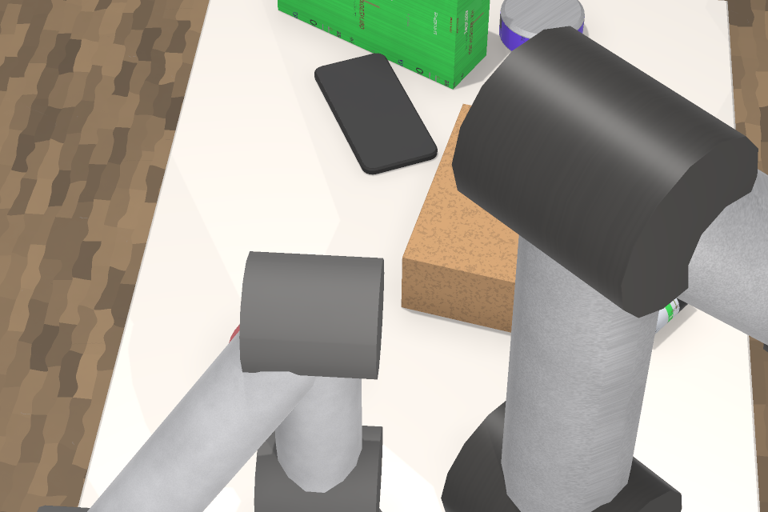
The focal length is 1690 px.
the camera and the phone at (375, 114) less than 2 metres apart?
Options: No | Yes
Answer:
Yes
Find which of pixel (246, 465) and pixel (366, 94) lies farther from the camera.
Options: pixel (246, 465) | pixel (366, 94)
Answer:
pixel (366, 94)
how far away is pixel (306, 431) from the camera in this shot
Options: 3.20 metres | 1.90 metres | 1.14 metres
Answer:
1.14 metres
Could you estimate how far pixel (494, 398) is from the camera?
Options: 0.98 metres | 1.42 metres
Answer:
1.42 metres
